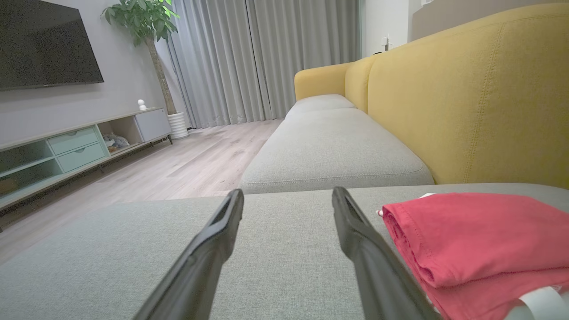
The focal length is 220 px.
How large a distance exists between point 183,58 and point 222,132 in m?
1.49

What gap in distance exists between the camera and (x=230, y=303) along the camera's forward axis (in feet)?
0.75

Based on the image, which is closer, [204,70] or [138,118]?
[138,118]

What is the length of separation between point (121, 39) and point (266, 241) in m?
3.56

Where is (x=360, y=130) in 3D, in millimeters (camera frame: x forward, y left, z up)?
(884, -305, 193)

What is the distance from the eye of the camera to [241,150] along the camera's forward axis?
222.4 cm

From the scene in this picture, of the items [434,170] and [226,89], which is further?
[226,89]

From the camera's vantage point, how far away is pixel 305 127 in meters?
1.03

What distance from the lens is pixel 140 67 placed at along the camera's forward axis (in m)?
2.92

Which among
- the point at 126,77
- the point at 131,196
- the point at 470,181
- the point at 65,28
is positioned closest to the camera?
the point at 470,181

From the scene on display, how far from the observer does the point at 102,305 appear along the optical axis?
0.25 meters

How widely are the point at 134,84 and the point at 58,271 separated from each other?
3263 mm

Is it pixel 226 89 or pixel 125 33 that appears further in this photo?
pixel 226 89

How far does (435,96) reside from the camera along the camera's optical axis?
0.58m

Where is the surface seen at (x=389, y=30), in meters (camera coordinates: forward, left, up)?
(1.841, -0.899, 1.269)

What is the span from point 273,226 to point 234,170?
1.44 meters

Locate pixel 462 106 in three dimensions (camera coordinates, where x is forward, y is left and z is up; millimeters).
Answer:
(481, -400, 160)

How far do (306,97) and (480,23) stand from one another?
2396mm

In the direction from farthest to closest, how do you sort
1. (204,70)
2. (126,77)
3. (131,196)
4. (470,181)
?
(204,70) → (126,77) → (131,196) → (470,181)

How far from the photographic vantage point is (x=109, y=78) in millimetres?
2462

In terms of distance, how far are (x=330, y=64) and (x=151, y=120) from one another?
8.644 feet

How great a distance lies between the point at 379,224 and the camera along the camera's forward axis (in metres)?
0.31

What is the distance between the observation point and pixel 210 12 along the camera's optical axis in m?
3.24
